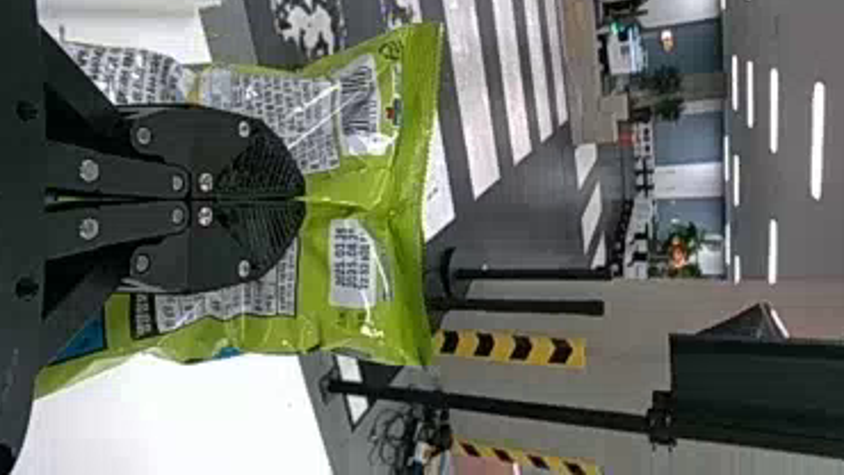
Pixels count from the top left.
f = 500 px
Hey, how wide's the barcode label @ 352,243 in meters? 0.016 m
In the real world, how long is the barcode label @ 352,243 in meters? 0.033 m
